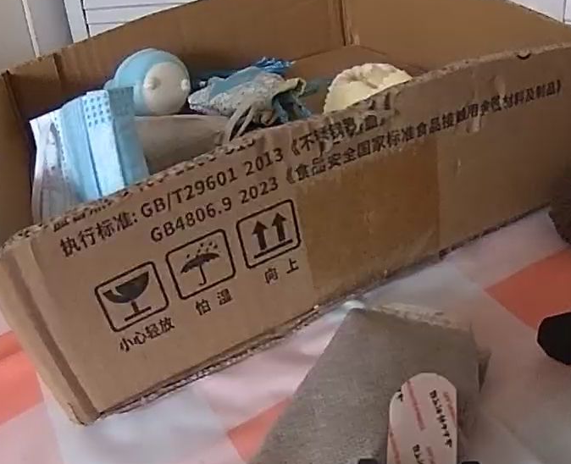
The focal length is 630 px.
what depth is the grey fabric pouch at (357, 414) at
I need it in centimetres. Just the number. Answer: 17.9
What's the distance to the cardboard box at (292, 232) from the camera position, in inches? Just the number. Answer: 8.4
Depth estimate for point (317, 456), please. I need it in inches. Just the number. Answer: 6.7
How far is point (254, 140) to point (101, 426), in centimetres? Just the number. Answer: 11.3
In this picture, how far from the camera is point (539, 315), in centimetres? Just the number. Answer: 21.9
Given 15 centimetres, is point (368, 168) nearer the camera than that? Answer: Nope.
